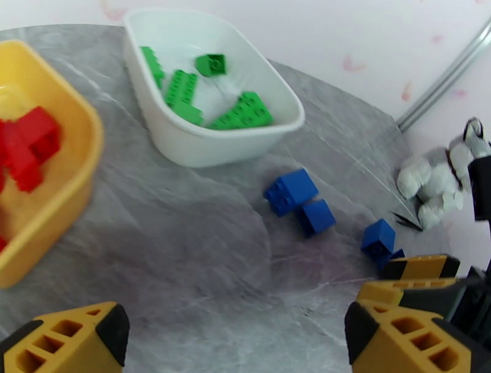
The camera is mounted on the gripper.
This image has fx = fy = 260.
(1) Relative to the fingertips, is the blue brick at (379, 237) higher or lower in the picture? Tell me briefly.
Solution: In the picture, the blue brick at (379, 237) appears higher than the fingertips.
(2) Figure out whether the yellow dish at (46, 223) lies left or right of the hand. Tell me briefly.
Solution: Left, I think.
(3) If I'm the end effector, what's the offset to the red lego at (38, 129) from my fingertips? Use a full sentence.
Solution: Head 16.5 centimeters to the left, 5.9 centimeters up and 10.4 centimeters forward.
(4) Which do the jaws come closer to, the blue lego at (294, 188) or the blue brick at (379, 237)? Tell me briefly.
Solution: It would be the blue lego.
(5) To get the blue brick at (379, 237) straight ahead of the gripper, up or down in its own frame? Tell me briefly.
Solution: It's down in the gripper's frame.
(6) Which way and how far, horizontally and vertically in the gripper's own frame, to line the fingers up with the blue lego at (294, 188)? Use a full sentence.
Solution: It's 5.2 centimeters to the right and 2.4 centimeters down in the gripper's frame.
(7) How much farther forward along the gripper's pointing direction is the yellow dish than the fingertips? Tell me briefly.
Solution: Roughly 3.1 centimeters.
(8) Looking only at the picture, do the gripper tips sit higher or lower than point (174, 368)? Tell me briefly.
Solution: In the picture, the gripper tips appear higher than point (174, 368).
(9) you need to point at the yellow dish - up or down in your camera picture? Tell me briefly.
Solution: Nudge it up.
